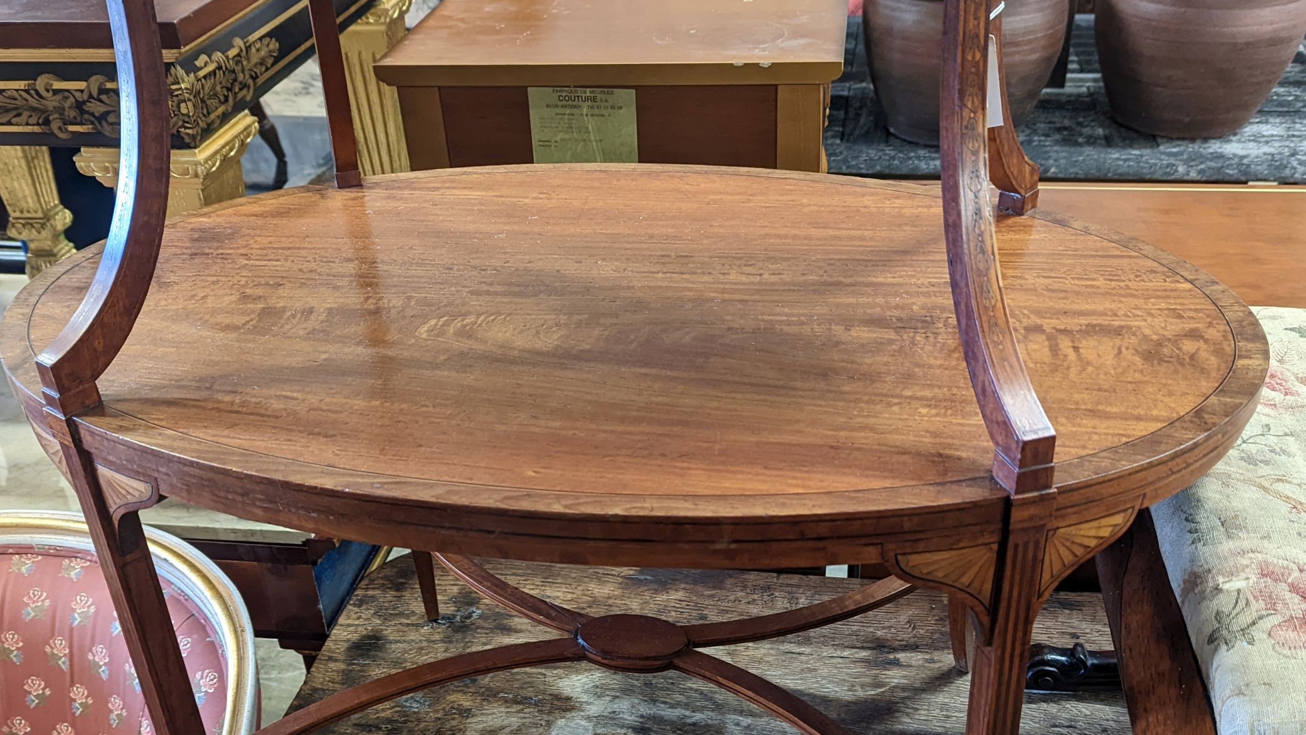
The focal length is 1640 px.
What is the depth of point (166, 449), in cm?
101.6
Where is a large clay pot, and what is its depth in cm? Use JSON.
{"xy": [1198, 30], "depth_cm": 213.8}
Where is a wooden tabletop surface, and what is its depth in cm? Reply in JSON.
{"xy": [636, 366], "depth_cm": 108.9}
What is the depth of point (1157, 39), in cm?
217.8
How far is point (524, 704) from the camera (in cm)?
154.2
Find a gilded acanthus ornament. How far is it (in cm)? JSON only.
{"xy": [98, 95], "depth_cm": 164.3}
